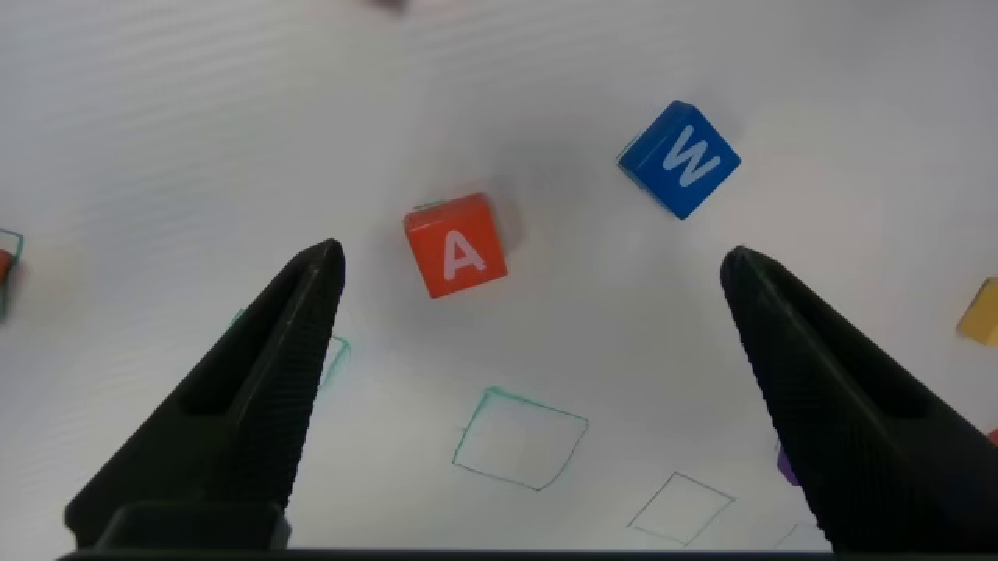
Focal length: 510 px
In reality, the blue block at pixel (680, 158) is 1 in wide.
